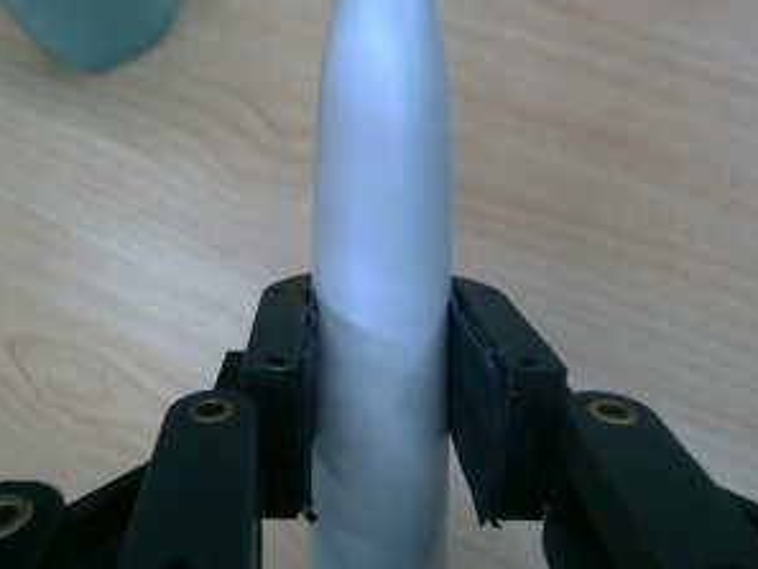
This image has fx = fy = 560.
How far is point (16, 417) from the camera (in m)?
0.185
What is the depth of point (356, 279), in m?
0.087
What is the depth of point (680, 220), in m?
0.187
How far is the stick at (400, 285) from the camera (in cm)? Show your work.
True span ≈ 2.2 cm
Opposite edges: (315, 285), (450, 285)
Span in pixels = 450 − 315 = 135 px
Depth = focal length × true span ÷ span in pixels = 560 × 2.2 ÷ 135 = 9.1 cm
